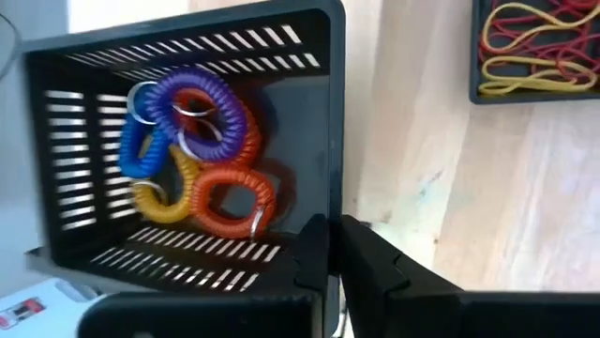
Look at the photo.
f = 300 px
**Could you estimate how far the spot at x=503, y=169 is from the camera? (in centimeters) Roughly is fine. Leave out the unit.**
27

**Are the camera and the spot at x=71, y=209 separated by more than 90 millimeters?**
yes

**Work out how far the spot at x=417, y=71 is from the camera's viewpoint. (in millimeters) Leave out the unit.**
272

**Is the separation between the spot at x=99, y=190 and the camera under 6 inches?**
no

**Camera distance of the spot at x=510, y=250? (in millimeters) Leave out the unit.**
274

